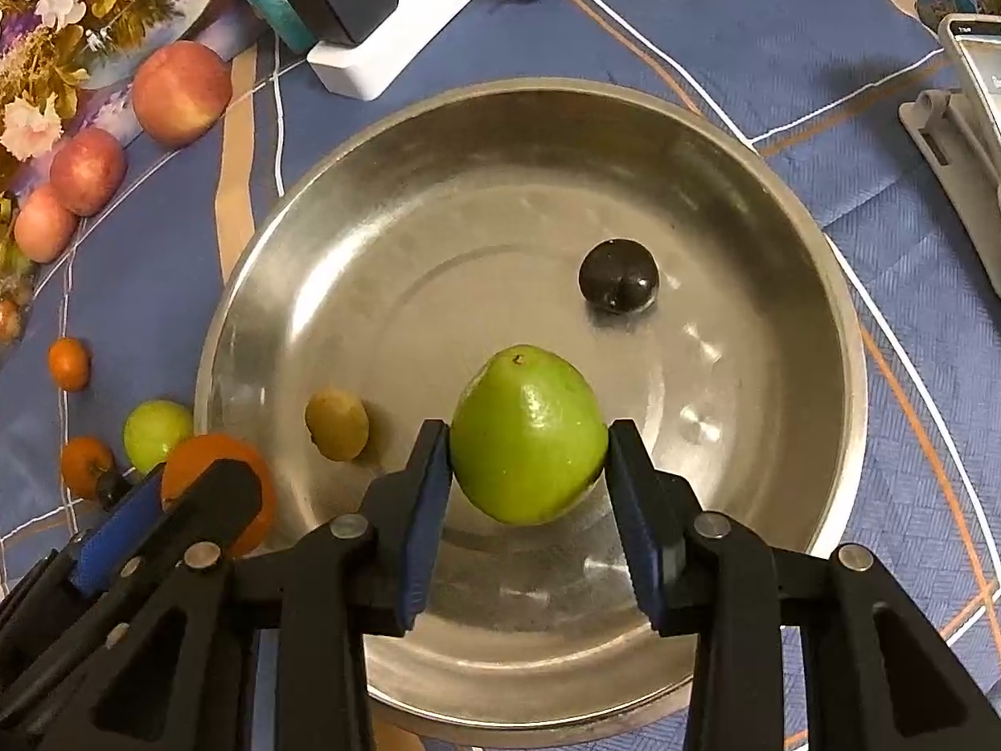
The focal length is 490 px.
What's the green fruit at (527, 431)'s width, in centimeters? Format: JSON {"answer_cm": 3.5}
I need to know which of the silver plate at (434, 246) and the green fruit at (527, 431) is farther from the camera. Format: JSON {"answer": "silver plate"}
